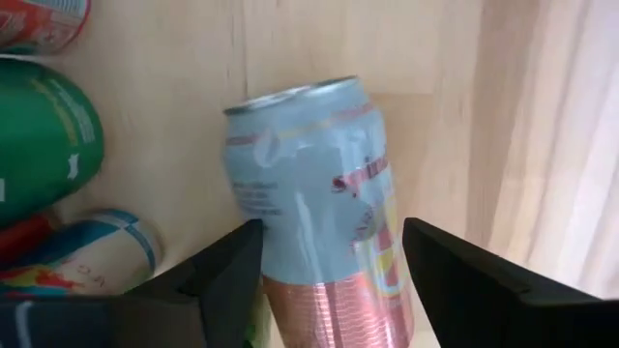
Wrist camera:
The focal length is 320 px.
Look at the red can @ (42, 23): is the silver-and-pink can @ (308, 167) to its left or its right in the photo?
Right.

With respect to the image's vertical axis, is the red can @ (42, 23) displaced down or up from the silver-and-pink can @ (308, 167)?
Up.

